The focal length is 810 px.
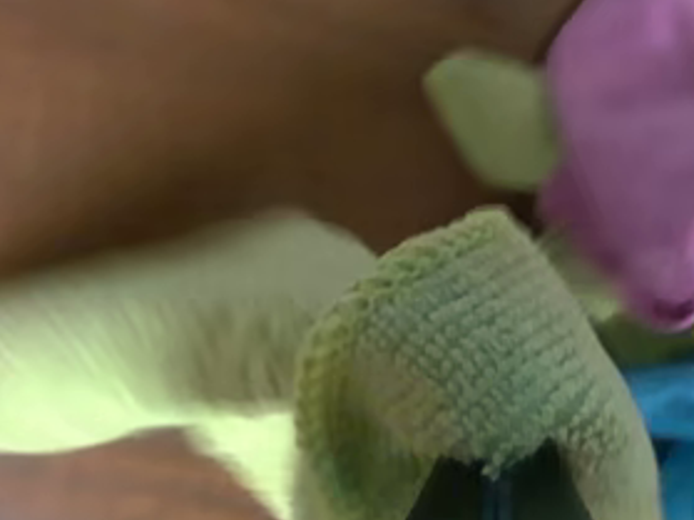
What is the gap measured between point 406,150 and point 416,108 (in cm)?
2.3

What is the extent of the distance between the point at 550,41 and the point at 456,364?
0.375m

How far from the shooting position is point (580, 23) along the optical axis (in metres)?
0.410

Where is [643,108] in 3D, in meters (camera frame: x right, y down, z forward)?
(0.142, -0.073, 0.368)

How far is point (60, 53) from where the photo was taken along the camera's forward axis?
36.0 centimetres

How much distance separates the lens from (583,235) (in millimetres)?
371

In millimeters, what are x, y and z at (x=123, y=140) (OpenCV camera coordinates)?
(-94, -52, 364)

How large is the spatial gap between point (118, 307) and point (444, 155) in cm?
17.1

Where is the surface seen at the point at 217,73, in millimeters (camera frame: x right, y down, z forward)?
(-58, -86, 377)

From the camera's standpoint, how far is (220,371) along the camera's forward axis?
1.021ft

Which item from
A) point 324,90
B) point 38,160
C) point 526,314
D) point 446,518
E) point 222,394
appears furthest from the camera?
point 324,90

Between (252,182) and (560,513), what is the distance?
31.9cm

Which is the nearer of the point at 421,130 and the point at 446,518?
the point at 446,518

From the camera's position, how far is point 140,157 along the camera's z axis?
366mm

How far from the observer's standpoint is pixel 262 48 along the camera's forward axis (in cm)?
38.3

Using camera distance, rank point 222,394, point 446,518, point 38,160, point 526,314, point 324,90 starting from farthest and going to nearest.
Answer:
point 324,90 > point 38,160 > point 222,394 > point 526,314 > point 446,518

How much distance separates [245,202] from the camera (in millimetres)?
376

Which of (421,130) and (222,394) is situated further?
(421,130)

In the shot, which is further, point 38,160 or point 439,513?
point 38,160

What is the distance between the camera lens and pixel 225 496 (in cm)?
36.4

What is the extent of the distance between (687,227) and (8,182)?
0.281 meters

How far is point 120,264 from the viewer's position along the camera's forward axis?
14.19 inches

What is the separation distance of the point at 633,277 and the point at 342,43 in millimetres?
180
